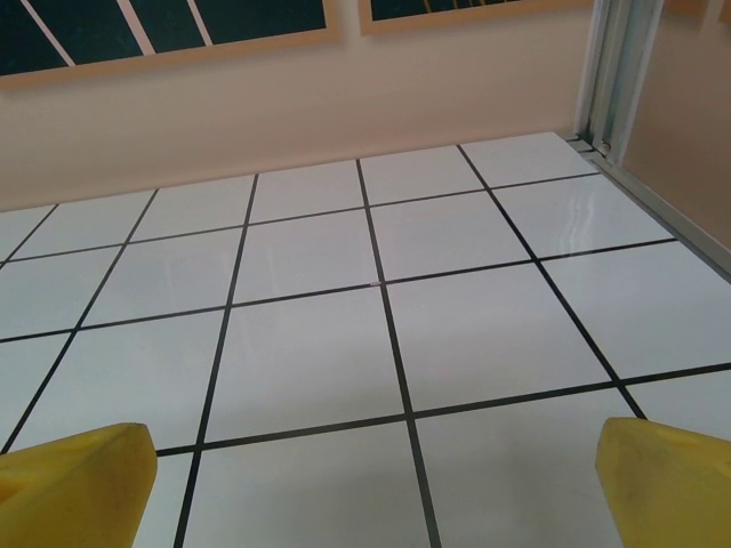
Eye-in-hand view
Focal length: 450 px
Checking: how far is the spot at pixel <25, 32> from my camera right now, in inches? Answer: 15.4 inches.
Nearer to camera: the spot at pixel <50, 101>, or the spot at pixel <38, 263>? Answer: The spot at pixel <38, 263>.
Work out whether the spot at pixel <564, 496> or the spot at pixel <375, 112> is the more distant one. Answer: The spot at pixel <375, 112>.
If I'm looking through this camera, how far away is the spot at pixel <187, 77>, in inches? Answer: 16.7 inches.
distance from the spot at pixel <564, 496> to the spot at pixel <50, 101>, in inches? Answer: 20.5 inches.
